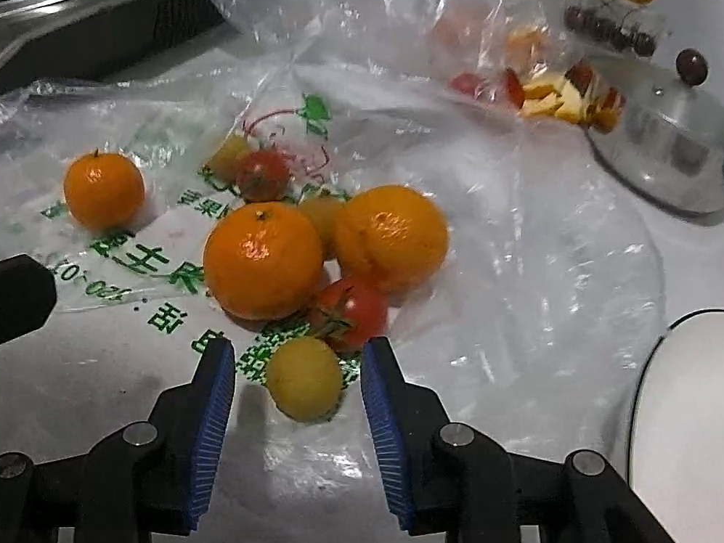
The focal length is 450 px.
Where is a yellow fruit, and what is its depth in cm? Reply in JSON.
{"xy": [305, 381], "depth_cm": 13.0}
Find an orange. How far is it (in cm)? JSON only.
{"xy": [261, 253], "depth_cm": 15.1}
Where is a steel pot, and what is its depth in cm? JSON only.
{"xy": [664, 132], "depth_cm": 21.3}
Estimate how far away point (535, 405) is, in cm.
12.8
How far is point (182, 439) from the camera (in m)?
0.077
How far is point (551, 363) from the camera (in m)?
0.135
